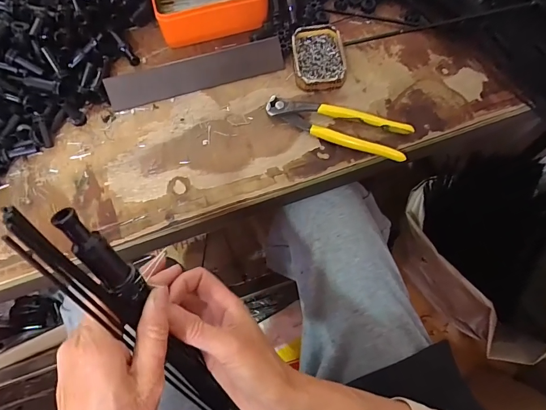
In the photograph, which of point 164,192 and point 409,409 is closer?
point 409,409

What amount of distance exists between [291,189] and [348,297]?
0.468 ft

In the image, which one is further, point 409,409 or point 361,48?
point 361,48

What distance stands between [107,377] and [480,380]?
2.865 feet

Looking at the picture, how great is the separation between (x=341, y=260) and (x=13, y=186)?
38.3cm

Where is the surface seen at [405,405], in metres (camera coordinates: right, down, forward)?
(0.118, 0.178, 0.323)

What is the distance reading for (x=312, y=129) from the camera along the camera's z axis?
0.41 meters

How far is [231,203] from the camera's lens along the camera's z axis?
39.6 cm

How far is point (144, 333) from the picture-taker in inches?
9.61

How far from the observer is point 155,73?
442 mm

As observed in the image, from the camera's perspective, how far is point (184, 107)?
0.45m

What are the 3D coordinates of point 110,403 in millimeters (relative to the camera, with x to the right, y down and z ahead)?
(-98, 120, 220)

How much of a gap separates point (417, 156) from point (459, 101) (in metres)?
0.57

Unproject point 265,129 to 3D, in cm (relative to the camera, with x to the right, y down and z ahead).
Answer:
(-0.8, -8.9, 42.8)

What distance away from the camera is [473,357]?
2.699 feet

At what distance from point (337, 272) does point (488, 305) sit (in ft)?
1.20

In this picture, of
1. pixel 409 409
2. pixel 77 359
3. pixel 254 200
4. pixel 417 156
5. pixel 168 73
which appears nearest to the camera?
pixel 77 359

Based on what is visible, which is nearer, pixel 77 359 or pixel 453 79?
pixel 77 359

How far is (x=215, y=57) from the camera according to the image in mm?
442

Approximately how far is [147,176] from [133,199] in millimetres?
31

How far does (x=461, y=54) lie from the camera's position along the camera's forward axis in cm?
45.1

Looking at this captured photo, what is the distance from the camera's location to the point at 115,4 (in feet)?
1.50

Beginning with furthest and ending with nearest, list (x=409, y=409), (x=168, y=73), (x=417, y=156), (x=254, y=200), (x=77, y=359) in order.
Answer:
(x=417, y=156)
(x=168, y=73)
(x=254, y=200)
(x=409, y=409)
(x=77, y=359)
